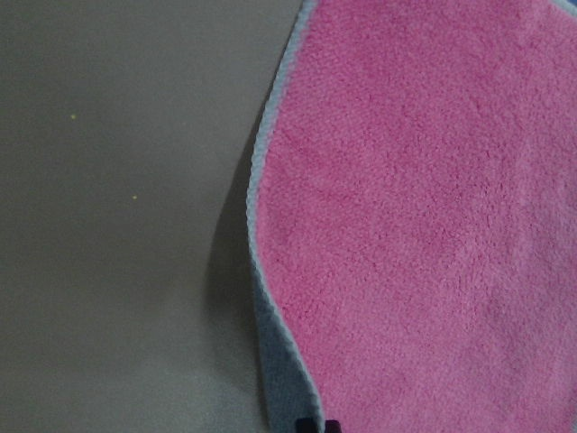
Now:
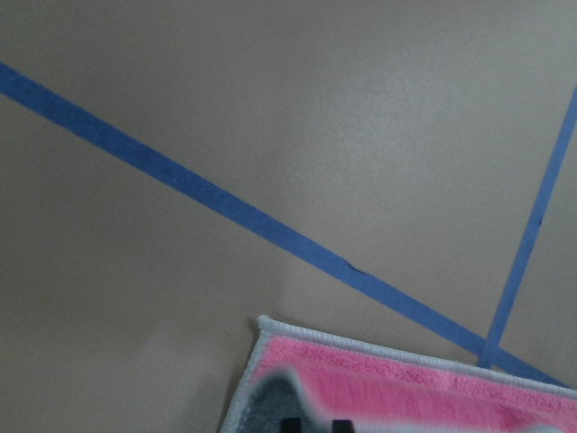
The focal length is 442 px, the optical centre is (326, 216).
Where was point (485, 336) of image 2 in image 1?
out of view
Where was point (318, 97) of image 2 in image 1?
out of view
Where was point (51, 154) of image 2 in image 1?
out of view
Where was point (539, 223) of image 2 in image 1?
out of view
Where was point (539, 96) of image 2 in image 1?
out of view
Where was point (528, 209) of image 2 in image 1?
out of view
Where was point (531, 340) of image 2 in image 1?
out of view
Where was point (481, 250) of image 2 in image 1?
out of view
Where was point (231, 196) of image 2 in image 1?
out of view
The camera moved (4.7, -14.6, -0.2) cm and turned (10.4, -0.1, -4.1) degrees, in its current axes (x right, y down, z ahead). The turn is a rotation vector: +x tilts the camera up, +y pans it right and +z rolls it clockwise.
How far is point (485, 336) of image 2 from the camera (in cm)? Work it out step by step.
Same point in image 1: out of view, so can't triangulate
Depth ≈ 25.4 cm
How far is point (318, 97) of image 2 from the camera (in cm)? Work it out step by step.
Same point in image 1: out of view, so can't triangulate
Depth ≈ 21.3 cm
